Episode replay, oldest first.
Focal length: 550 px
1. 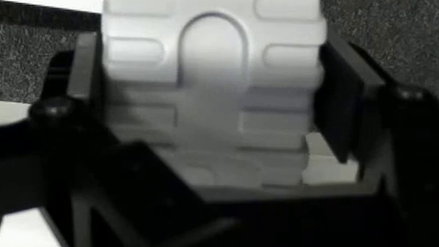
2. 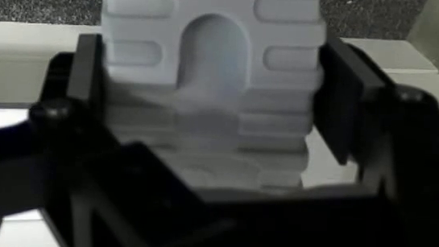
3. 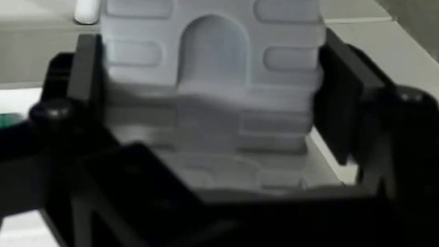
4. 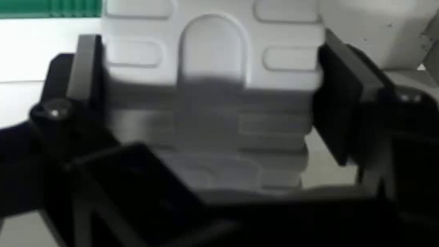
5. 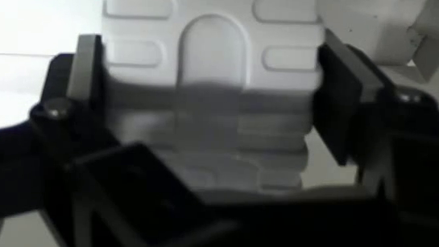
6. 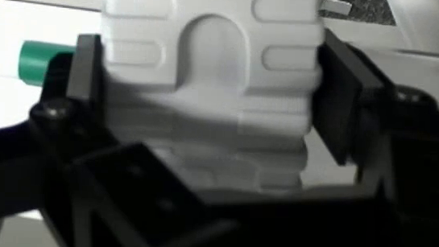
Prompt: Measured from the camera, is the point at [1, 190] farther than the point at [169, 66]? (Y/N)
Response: N

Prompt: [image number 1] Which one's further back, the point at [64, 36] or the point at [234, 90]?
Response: The point at [64, 36] is more distant.

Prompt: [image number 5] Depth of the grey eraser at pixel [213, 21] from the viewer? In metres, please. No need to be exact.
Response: Approximately 0.16 m.

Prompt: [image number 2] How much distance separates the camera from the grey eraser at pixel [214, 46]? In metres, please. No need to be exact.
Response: 0.16 m, roughly.

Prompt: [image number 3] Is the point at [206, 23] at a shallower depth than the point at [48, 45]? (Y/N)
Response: Y

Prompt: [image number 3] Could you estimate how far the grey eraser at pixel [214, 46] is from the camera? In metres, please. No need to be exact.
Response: Approximately 0.16 m.

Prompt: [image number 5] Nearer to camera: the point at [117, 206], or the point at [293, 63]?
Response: It looks like the point at [117, 206] is nearer.

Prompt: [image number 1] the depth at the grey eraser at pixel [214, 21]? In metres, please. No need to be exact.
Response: 0.16 m from the camera.

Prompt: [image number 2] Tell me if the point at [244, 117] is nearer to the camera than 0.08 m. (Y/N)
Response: N

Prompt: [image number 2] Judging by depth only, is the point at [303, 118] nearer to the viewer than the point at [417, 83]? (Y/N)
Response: Y

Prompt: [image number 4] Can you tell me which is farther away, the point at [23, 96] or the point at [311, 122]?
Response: My answer is the point at [23, 96].

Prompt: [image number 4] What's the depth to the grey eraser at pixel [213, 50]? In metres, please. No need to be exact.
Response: 0.16 m from the camera.

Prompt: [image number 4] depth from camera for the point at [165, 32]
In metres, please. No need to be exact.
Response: Maybe 0.15 m.

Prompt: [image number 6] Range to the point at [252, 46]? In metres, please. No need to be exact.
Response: Around 0.16 m.

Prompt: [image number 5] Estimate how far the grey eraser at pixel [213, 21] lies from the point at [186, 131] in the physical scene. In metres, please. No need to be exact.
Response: It comes to 0.03 m.

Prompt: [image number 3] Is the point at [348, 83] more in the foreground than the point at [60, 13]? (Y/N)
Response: Y

